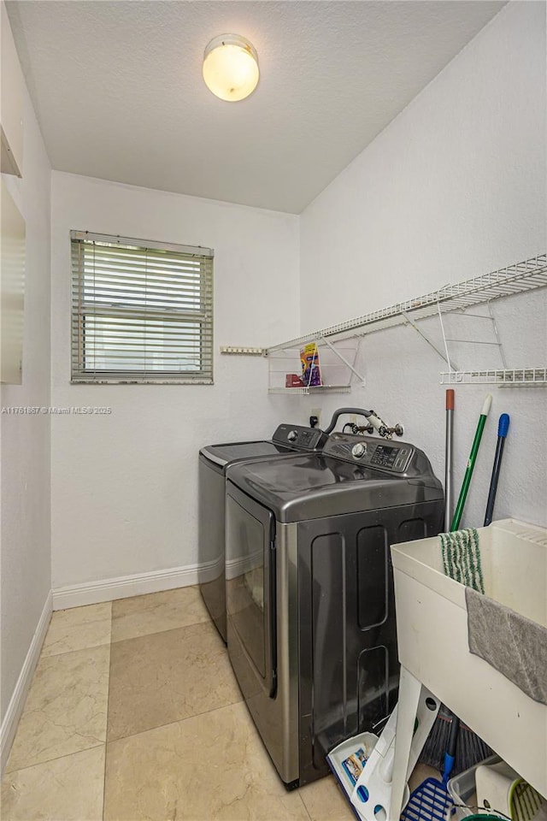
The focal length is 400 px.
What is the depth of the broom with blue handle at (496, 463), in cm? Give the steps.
Opposite edges: (505, 412), (489, 525)
Physical size ≈ 38.5 cm
Size in pixels = √((505 − 489)² + (525 − 412)²) = 114 px
Depth = focal length × physical size / size in pixels = 400 × 38.5 / 114 = 135.1 cm
